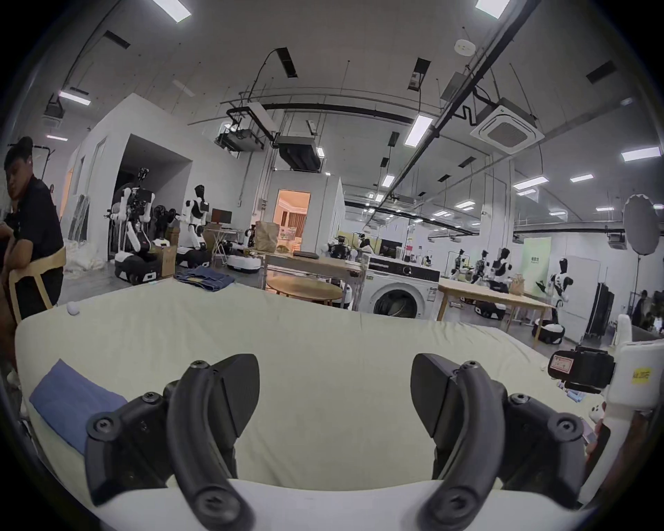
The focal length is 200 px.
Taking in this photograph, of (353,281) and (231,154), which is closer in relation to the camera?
(353,281)

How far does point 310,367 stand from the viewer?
1.503 ft

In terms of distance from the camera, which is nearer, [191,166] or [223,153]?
[191,166]

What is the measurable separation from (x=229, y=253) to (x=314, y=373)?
430.7cm

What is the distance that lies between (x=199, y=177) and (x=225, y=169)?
113.8cm

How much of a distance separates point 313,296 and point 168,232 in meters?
4.196

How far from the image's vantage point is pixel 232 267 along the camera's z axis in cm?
369.4

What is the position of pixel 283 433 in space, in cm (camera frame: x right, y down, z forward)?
(-8.2, 27.8, 24.3)

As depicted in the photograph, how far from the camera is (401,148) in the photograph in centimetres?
676.8

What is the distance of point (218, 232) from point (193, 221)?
1.180 m

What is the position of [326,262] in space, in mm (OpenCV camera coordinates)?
(-45, -26, 1585)

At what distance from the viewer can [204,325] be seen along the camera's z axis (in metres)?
0.506

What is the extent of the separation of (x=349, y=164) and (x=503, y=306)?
8057 mm

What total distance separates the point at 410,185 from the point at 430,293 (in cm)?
866.3

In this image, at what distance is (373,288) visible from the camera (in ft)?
4.645

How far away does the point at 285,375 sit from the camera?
403 millimetres

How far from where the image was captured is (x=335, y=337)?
657mm

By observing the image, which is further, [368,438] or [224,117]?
[224,117]

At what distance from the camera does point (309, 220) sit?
6.334 metres

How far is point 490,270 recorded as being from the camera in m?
3.903

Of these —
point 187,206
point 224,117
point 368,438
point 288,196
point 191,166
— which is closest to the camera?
point 368,438

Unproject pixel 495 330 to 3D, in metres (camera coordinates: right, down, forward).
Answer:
(1.004, 0.398, 0.898)

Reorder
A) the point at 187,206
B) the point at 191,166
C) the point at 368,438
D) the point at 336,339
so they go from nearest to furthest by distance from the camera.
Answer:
the point at 368,438
the point at 336,339
the point at 187,206
the point at 191,166
